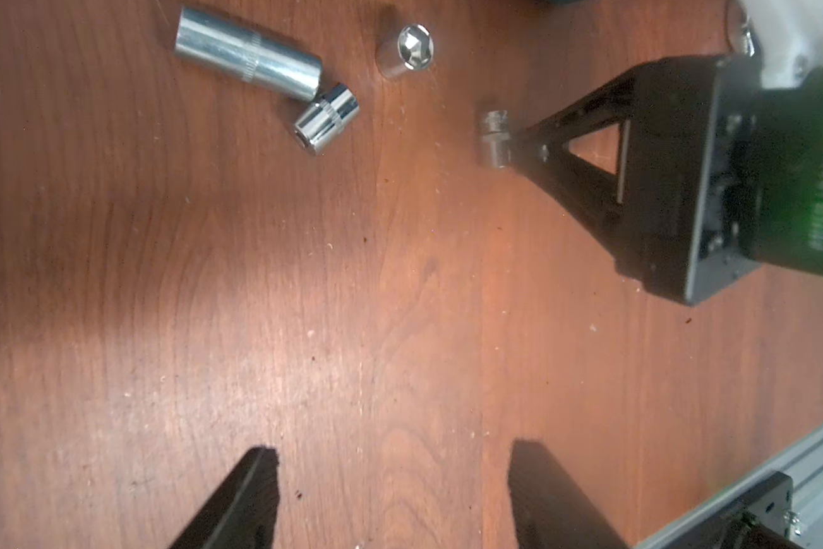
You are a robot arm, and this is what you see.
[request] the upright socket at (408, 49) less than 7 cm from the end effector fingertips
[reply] No
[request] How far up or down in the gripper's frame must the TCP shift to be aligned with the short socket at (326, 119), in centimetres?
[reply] Up by 4.4 cm
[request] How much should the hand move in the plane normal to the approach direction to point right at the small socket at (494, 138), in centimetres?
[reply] Right by 4.6 cm, up by 2.5 cm
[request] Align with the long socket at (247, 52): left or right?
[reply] Left
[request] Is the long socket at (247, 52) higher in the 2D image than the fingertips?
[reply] Yes
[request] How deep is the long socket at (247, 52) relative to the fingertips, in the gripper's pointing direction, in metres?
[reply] 0.090 m
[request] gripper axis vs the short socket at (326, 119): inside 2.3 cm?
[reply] No
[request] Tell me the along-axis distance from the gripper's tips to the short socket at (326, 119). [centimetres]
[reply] 9.7 cm
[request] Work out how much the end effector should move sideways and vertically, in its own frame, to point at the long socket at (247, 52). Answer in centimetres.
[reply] Left by 5.2 cm, up by 6.8 cm
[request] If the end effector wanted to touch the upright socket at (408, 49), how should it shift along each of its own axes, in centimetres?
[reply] Right by 0.3 cm, up by 6.5 cm, forward by 11.8 cm
